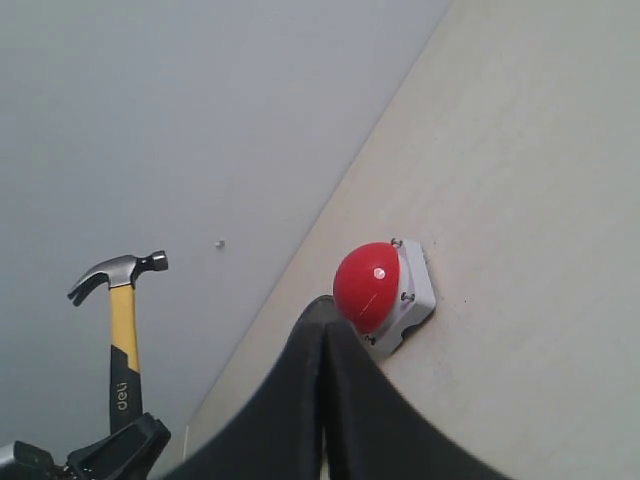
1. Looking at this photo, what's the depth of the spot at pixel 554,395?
approximately 0.312 m
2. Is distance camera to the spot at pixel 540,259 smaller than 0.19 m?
no
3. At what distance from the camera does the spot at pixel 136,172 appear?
approximately 0.725 m
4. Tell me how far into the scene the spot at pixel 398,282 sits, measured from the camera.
approximately 0.442 m
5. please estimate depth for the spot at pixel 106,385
approximately 1.013 m
